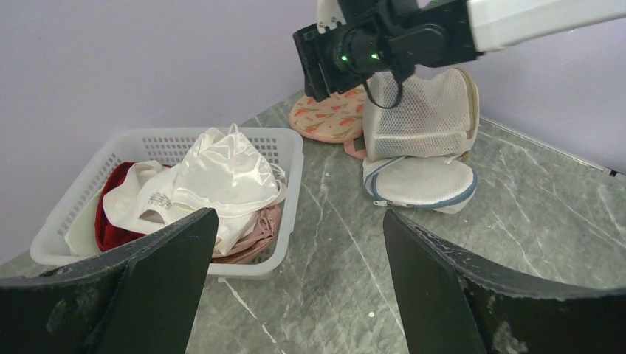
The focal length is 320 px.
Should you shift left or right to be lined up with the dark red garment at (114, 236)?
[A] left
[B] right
A
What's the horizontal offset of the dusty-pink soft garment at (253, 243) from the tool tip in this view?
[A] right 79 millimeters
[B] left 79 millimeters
B
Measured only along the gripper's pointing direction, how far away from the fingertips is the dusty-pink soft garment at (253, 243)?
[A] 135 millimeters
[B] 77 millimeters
A
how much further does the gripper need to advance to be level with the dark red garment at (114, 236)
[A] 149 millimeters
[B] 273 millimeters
A
